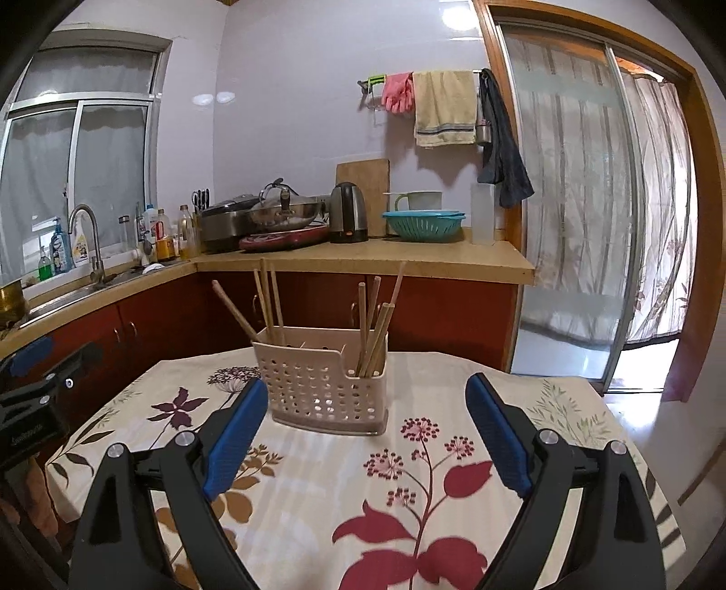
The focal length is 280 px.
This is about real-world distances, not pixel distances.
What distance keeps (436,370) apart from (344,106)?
4.051 ft

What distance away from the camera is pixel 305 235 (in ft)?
3.202

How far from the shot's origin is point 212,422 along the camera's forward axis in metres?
0.083

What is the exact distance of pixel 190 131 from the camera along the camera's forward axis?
4.103ft

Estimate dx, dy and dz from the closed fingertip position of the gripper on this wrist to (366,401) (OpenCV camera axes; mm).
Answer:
(0, 92, 233)

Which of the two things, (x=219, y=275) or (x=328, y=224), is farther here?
(x=328, y=224)

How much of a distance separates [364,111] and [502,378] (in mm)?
1225

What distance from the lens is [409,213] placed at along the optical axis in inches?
35.06

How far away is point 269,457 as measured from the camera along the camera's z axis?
0.336 metres

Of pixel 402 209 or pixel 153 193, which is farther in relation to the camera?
pixel 153 193

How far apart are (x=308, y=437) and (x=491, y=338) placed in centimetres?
48.7

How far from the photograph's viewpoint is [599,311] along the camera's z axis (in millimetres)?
1070

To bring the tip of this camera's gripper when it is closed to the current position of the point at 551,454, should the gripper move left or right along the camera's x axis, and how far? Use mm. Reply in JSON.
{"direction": "right", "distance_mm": 56}

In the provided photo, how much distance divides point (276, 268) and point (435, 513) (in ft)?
2.404

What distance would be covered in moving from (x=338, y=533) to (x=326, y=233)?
1.005 metres

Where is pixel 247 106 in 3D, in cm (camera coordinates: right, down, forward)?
(-72.0, -121.8, 126.0)

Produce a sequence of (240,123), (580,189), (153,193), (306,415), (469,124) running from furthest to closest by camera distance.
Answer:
(240,123) > (153,193) > (580,189) > (469,124) > (306,415)

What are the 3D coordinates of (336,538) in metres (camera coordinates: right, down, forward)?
(-0.031, 0.249, 0.221)

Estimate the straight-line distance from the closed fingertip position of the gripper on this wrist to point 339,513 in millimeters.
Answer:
239

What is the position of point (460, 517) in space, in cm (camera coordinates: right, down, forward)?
(10.7, 23.8, 23.4)

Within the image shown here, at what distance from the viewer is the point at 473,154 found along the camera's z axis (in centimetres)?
96.6

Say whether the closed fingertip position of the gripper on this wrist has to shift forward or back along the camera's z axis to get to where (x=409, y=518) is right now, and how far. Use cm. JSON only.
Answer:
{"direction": "forward", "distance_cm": 11.4}

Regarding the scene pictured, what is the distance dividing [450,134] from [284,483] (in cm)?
116.3

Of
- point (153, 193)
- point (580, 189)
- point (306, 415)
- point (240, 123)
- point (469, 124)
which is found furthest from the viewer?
point (240, 123)

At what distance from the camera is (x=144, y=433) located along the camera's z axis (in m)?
0.339

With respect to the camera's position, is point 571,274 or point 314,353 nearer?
point 314,353

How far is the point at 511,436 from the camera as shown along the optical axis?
0.078 m
